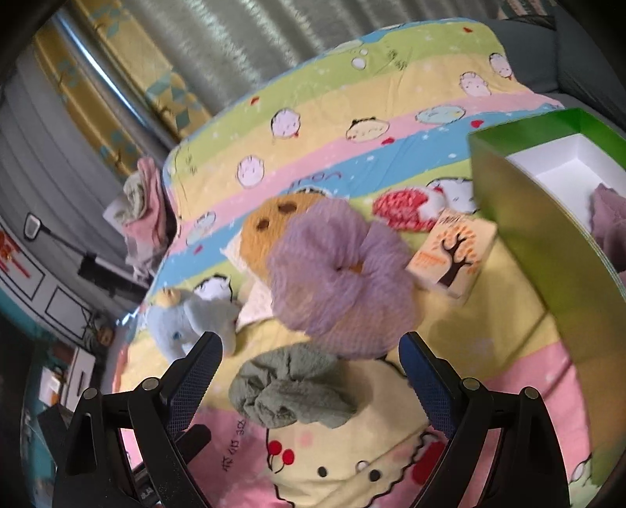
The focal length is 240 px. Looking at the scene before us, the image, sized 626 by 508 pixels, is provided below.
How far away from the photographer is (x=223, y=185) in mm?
536

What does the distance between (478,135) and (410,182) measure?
0.132m

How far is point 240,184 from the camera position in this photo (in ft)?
1.722

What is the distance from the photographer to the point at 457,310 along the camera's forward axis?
5.91 inches

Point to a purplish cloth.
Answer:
(608, 219)

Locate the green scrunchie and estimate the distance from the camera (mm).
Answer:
[294,391], 135 mm

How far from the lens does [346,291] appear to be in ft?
0.477

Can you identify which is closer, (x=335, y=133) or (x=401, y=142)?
(x=401, y=142)

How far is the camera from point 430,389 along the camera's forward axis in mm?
74

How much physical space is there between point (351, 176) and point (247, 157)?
294 millimetres

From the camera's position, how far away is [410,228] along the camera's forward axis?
208mm

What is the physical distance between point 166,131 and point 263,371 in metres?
1.052

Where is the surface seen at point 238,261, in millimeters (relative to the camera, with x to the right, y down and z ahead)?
(-96, -8, 312)

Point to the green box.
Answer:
(540, 219)

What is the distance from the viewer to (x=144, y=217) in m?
0.577

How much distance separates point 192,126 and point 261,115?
56.7cm

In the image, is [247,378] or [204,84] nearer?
[247,378]

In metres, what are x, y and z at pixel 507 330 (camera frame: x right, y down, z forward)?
(0.132, 0.043, 0.119)

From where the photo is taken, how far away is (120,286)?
40.28 inches

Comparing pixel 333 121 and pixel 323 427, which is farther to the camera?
pixel 333 121

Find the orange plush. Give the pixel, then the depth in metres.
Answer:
(270, 231), 0.201 metres
